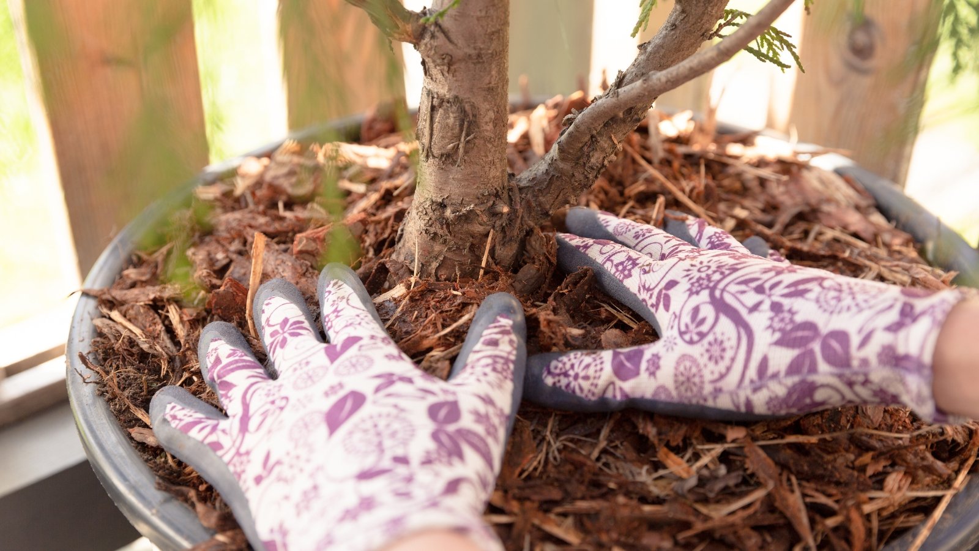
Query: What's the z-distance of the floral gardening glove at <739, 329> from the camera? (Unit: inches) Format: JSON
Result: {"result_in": 19.4}
